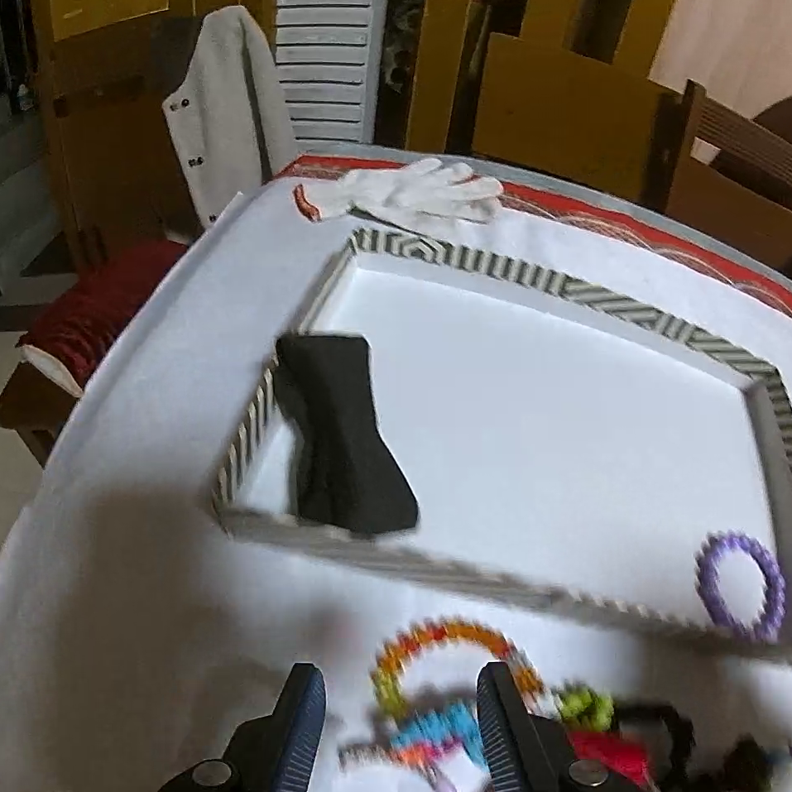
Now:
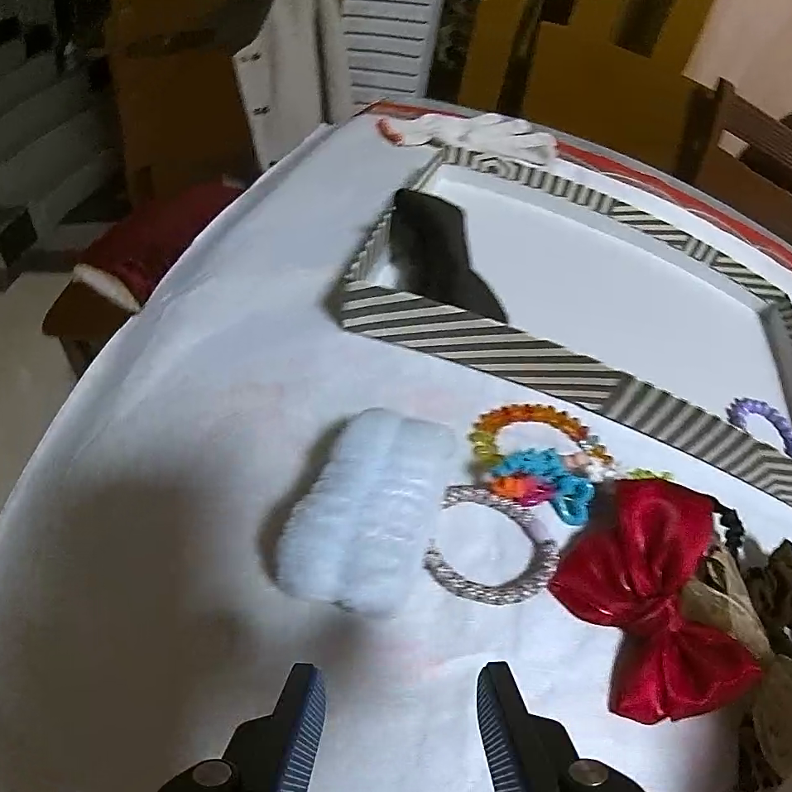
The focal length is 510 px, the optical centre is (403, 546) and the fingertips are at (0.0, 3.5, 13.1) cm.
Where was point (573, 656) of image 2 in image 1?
out of view
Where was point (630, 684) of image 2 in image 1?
out of view
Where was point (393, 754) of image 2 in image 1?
out of view
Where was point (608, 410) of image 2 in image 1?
[538, 608]
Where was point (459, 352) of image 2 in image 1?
[360, 561]
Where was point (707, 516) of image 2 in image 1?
[648, 744]
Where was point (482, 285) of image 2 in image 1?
[388, 463]
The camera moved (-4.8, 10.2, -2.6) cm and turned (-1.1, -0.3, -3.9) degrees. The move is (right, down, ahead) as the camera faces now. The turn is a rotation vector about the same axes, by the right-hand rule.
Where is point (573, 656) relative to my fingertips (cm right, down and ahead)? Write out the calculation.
In image 1: out of view, so can't triangulate
Estimated depth ≈ 20.3 cm
Right of the camera ≈ 7.2 cm
Down from the camera ≈ 4.6 cm
Offset = (right, down, depth) − fingertips = (7.2, 4.6, 20.3) − (0.0, 3.5, 13.1) = (7.2, 1.1, 7.2) cm
Between the fingers? no
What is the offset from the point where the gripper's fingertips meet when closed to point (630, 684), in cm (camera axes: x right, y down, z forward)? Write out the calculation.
In image 1: out of view, so can't triangulate
Estimated depth ≈ 19.3 cm
Right of the camera ≈ 9.5 cm
Down from the camera ≈ 5.8 cm
Offset = (right, down, depth) − fingertips = (9.5, 5.8, 19.3) − (0.0, 3.5, 13.1) = (9.5, 2.3, 6.2) cm
Between the fingers? no
